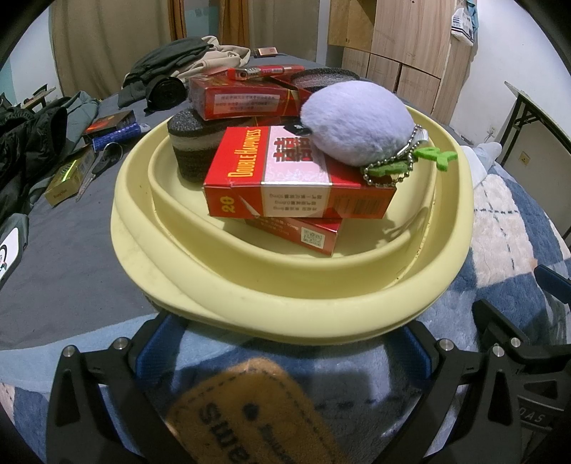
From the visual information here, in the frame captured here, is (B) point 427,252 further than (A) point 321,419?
Yes

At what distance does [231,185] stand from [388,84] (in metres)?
1.815

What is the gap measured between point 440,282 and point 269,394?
83 millimetres

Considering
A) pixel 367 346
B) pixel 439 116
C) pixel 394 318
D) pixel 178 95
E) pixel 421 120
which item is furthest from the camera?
pixel 439 116

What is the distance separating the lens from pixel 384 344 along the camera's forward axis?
0.089m

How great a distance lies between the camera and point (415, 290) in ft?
0.217

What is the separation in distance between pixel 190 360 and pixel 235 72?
0.173 meters

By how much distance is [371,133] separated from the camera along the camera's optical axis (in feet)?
0.237

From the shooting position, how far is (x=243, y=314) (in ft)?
0.214

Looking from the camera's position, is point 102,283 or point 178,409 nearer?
point 178,409

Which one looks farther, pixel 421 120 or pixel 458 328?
pixel 421 120

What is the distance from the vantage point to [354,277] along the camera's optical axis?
8.5 centimetres

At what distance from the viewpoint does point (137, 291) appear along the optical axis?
0.341 ft

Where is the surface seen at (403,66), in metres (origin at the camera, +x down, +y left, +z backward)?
(-1.209, -0.861, -1.044)

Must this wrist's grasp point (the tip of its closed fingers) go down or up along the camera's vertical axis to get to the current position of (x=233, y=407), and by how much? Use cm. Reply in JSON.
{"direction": "down", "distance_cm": 3.9}

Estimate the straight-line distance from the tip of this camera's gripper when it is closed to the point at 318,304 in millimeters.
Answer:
68

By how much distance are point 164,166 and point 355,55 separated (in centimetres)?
200.3

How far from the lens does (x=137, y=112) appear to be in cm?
26.1

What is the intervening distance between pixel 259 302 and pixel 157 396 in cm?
7.6

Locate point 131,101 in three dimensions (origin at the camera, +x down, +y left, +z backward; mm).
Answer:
(-255, 288, -287)

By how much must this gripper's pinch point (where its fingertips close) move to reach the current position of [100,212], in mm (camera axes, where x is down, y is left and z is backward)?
(-54, 157, -11)

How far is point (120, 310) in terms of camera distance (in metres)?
0.095

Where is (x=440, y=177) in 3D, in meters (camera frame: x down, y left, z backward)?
(-0.040, -0.110, -0.121)

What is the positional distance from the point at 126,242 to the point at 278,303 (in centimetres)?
7.6

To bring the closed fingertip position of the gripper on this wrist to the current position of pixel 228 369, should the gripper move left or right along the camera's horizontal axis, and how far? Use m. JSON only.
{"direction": "left", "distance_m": 0.023}

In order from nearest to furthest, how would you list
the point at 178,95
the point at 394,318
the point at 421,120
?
1. the point at 394,318
2. the point at 421,120
3. the point at 178,95

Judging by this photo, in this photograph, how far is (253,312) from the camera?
6.5cm
